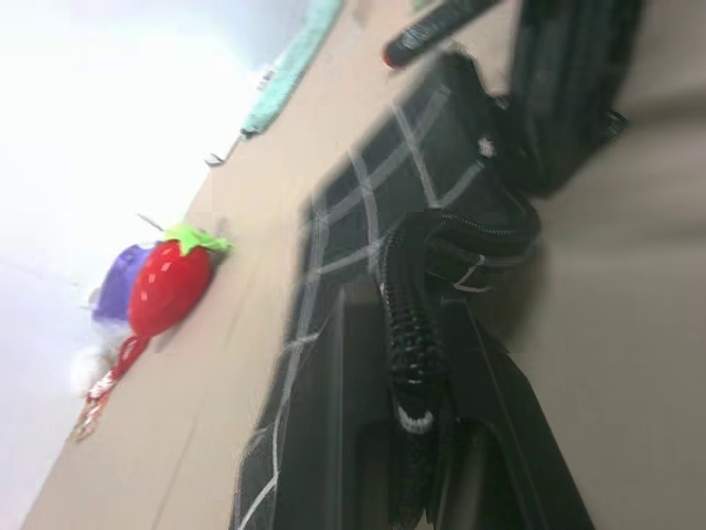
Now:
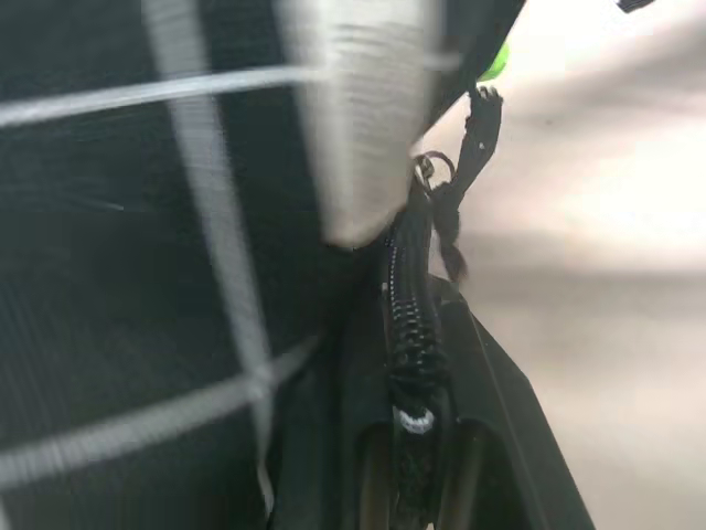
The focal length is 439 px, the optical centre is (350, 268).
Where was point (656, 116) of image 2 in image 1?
out of view
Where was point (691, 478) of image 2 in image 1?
out of view
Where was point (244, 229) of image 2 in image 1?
moved
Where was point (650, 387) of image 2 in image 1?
out of view
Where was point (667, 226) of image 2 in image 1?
out of view
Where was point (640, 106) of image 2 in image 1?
out of view
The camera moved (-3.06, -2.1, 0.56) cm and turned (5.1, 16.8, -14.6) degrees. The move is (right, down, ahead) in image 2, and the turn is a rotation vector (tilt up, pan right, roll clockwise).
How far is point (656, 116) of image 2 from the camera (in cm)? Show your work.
Match in image 1: out of view, so can't triangulate
Depth by eye ≈ 20.1 cm
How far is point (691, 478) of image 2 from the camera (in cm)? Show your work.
Match in image 1: out of view, so can't triangulate
Depth by eye ≈ 10.4 cm
